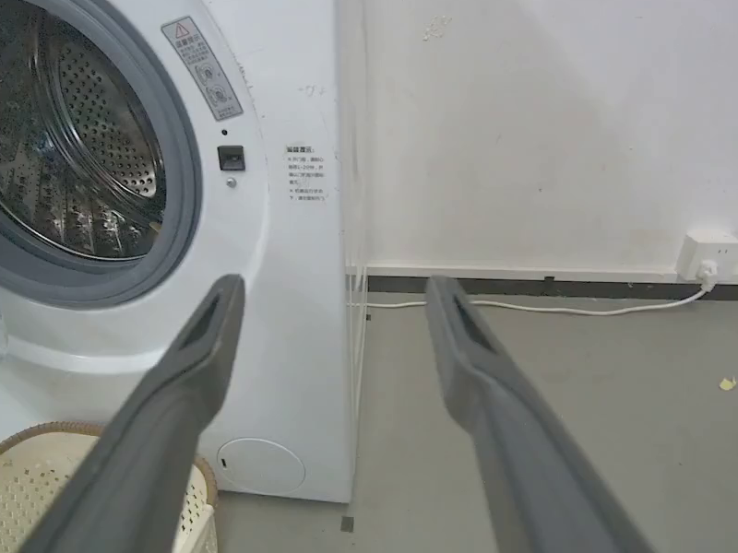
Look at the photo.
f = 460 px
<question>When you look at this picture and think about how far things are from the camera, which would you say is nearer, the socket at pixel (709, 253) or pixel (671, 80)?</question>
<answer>pixel (671, 80)</answer>
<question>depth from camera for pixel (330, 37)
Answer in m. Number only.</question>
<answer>0.313</answer>
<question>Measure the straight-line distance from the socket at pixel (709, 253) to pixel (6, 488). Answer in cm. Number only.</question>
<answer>126.2</answer>
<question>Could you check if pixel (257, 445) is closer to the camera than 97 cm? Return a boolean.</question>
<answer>True</answer>
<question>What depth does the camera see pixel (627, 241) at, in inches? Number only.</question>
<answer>38.5</answer>
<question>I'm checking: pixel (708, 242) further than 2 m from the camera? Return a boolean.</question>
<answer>False</answer>
